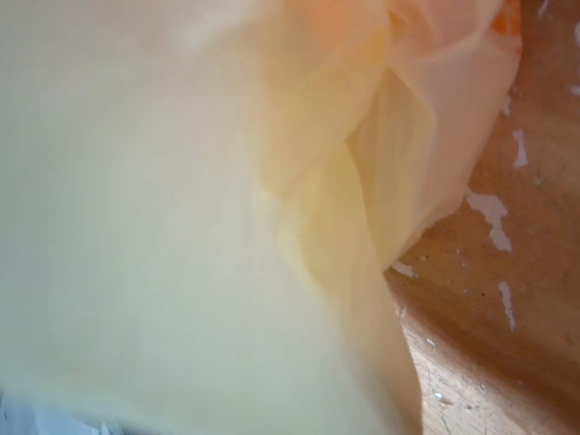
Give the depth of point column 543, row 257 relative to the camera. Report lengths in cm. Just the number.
10.7
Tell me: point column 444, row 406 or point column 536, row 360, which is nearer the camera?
point column 536, row 360
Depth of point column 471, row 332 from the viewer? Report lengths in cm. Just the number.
12.3
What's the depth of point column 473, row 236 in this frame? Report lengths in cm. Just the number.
12.3
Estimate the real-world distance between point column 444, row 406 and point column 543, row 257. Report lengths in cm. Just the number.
7.6
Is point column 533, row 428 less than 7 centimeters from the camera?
nope
